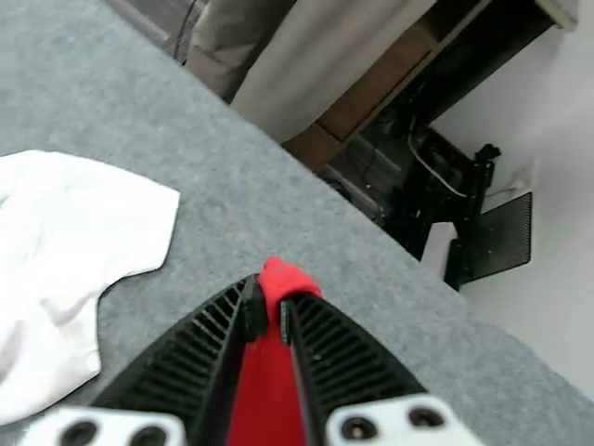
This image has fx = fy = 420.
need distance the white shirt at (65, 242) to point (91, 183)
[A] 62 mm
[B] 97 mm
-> A
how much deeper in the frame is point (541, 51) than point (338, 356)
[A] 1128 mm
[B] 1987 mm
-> A
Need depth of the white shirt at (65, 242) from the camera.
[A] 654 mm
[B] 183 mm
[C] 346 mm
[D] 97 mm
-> C
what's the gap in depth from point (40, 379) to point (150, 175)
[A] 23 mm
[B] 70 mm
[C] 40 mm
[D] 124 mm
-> D
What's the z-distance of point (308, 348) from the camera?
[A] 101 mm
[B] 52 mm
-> A
